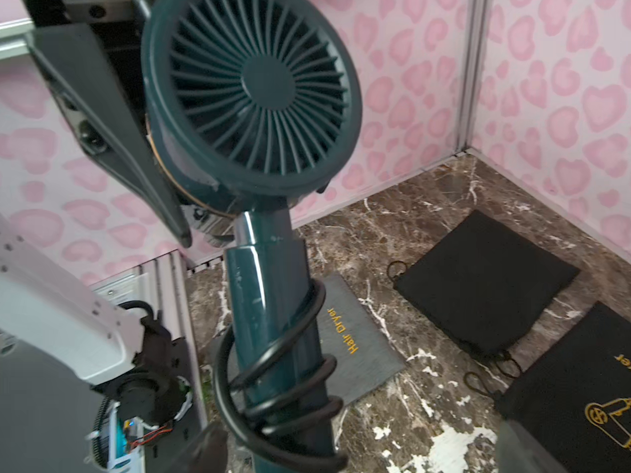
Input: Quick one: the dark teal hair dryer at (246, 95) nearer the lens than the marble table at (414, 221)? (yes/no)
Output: yes
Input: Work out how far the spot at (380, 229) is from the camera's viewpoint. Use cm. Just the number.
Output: 68.1
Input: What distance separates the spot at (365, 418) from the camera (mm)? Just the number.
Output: 445
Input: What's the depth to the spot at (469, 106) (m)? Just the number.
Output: 0.781
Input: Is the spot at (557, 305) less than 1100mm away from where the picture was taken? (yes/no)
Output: yes
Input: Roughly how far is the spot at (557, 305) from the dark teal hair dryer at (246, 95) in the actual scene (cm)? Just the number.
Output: 57.4
